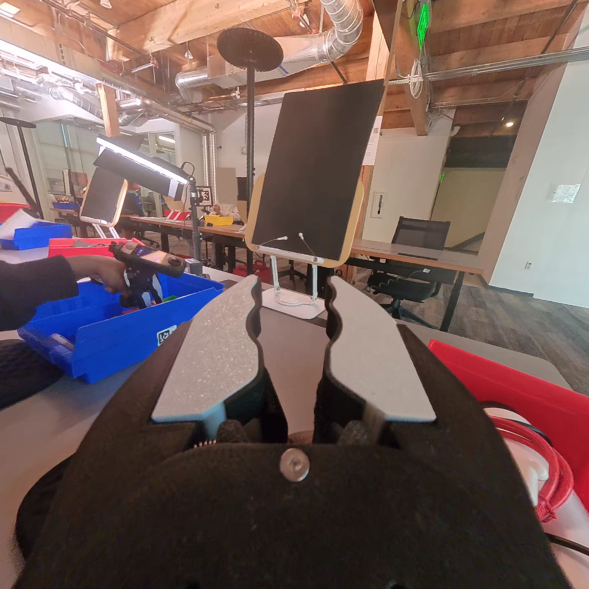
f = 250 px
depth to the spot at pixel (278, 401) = 14.6 in
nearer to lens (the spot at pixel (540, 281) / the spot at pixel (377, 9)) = the spot at pixel (377, 9)
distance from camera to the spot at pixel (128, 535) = 1.6 in
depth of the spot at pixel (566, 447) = 12.1 in
